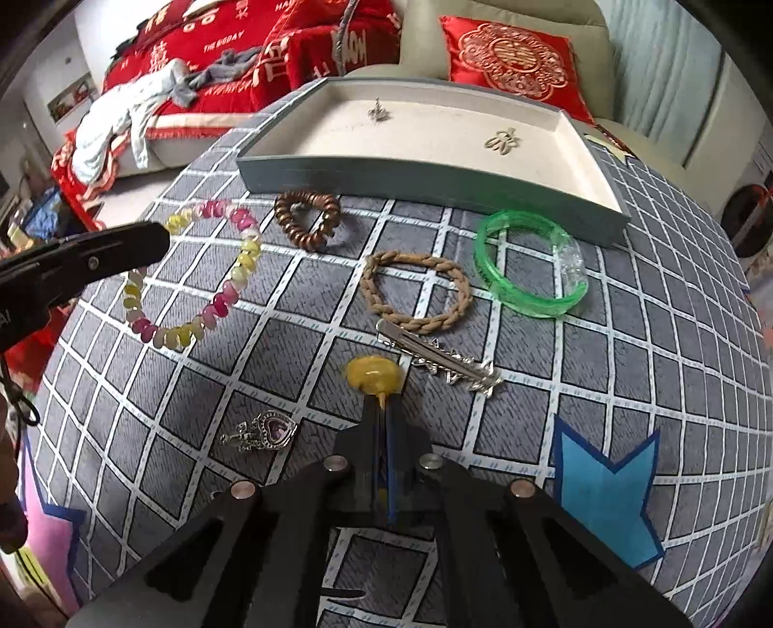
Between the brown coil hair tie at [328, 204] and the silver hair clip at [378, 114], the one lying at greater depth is the silver hair clip.
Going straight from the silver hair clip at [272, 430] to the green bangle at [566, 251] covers 0.194 m.
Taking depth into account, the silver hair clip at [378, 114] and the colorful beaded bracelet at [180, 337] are 0.280 m apart.
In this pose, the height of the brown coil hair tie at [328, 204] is 0.022 m.
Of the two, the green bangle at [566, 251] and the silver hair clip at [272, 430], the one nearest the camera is the silver hair clip.
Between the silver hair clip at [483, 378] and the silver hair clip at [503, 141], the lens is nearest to the silver hair clip at [483, 378].
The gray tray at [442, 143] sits 0.223 m from the camera.
